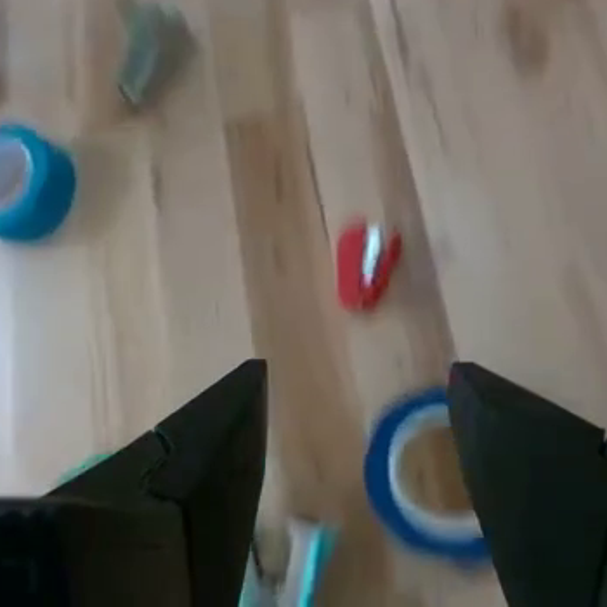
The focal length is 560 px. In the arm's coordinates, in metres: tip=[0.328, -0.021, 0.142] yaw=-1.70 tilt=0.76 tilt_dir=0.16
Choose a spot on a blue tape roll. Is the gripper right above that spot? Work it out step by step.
Blue tape roll: pixel (443, 536)
Spot straight below the gripper: (423, 461)
Gap right in the image: about 0.007 m
Gap up in the image: about -0.028 m
Image right, in the arm's axes = (cos(yaw), sin(yaw)) = (cos(-1.70), sin(-1.70)) = (-0.129, -0.992)
Image up, in the arm's axes = (-sin(yaw), cos(yaw)) = (0.992, -0.129)
Move = gap right * image right + gap up * image up = 0.007 * (-0.129, -0.992) + (-0.028) * (0.992, -0.129) = (-0.029, -0.003) m
New position = tip + move = (0.328, -0.021) + (-0.029, -0.003) = (0.299, -0.024) m
Distance to move = sqrt((-0.029)^2 + (-0.003)^2) = 0.029 m
Lined up (within 0.02 m)? 0.029 >= 0.02, so no
